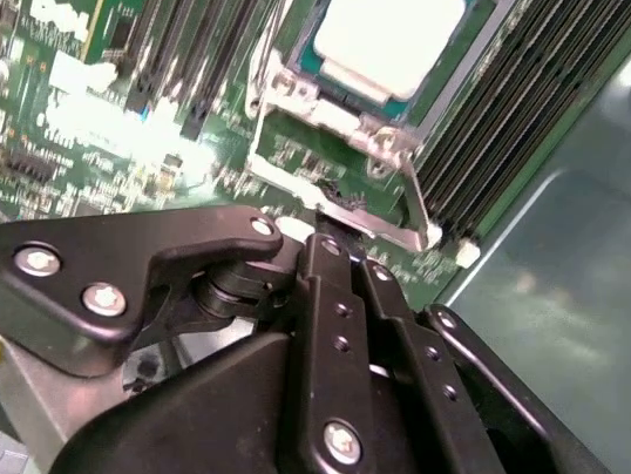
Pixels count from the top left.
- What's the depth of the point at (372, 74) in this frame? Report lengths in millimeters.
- 172 millimeters
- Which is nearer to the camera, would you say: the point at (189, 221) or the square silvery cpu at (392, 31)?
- the point at (189, 221)
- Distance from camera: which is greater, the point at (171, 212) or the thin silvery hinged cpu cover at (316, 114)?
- the thin silvery hinged cpu cover at (316, 114)
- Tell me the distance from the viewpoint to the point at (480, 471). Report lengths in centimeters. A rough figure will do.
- 7 centimeters
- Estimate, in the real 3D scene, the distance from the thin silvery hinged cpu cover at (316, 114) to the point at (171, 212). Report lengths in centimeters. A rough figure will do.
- 9 centimeters
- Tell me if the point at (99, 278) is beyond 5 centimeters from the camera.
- yep
